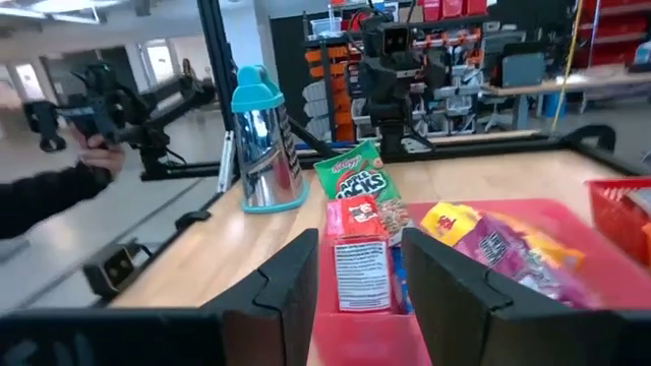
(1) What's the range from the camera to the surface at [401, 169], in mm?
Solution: approximately 516 mm
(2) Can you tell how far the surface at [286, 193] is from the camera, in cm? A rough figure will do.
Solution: approximately 44 cm
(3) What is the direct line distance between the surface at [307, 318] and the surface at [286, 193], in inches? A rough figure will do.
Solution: approximately 14 in
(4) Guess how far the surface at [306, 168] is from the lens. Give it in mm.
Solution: approximately 557 mm
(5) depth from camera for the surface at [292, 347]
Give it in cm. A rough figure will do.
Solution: approximately 7 cm
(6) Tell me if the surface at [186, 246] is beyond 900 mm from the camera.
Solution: nope
